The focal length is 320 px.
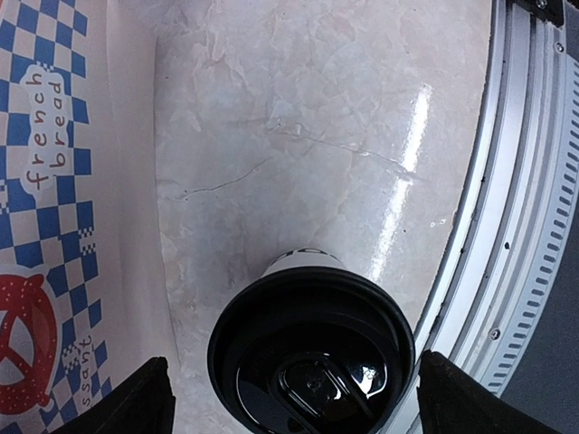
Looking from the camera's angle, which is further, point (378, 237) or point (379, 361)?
point (378, 237)

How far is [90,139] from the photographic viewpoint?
124mm

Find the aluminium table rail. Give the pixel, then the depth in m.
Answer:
[507, 226], 0.221 m

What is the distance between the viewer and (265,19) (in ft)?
0.687

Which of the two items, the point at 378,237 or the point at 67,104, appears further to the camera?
the point at 378,237

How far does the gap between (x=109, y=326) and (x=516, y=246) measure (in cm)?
29.6

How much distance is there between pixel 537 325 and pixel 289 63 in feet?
1.053

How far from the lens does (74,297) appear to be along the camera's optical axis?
0.112 m

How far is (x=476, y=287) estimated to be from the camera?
229mm

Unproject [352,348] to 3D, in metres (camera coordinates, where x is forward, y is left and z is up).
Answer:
(0.107, -0.022, -0.047)

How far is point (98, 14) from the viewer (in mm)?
125

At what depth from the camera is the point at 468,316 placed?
23.2cm

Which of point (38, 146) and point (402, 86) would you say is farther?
point (402, 86)

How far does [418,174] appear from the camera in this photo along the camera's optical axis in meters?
0.220

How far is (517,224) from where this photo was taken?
8.68 inches

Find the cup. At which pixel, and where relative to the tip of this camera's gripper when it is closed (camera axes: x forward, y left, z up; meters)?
(312, 353), offset (0.013, -0.007, 0.002)

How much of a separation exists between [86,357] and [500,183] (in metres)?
0.297

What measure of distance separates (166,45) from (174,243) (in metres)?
0.156

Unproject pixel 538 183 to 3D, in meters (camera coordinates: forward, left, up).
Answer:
(0.215, -0.213, 0.029)

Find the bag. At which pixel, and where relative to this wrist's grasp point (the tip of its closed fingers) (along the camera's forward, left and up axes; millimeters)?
(45,226), offset (3, 94, 47)
